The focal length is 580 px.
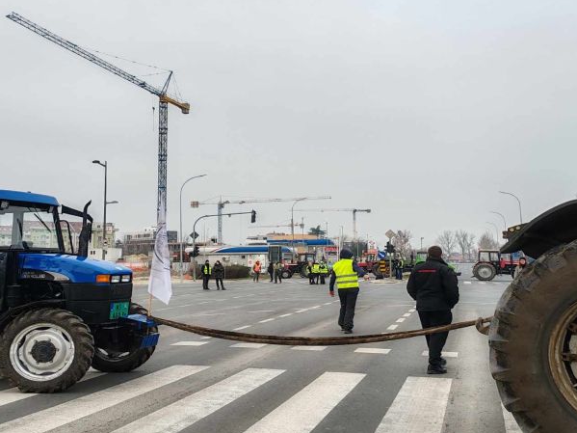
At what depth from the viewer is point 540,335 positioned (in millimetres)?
3656

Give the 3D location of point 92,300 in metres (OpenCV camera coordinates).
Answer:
(-2.30, 0.98, 6.85)

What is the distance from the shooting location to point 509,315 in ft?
12.2

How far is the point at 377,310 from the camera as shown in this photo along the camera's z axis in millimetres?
17836

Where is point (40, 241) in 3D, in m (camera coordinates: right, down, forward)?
(-3.28, 0.33, 7.69)

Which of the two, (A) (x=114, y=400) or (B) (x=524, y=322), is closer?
(B) (x=524, y=322)

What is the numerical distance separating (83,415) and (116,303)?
1.83 metres

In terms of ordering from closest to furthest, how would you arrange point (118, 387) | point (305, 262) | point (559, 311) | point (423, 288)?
1. point (559, 311)
2. point (118, 387)
3. point (423, 288)
4. point (305, 262)

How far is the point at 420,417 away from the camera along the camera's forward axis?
5.43 metres

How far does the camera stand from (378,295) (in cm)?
2532

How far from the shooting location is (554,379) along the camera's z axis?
142 inches

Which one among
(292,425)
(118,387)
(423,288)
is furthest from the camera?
(423,288)

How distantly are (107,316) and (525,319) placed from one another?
16.0 ft

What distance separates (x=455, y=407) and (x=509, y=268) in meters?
41.0

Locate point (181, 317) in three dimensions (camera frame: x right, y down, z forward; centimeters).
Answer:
(-288, 271, 1578)

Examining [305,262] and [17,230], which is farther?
[305,262]

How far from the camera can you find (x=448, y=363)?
27.7ft

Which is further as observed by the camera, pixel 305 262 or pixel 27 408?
pixel 305 262

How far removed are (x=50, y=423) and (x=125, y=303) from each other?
2.30 meters

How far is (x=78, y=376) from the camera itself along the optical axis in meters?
6.37

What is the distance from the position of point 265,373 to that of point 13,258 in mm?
3441

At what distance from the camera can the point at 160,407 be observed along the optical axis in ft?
18.9

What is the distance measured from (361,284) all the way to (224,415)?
33.3 metres
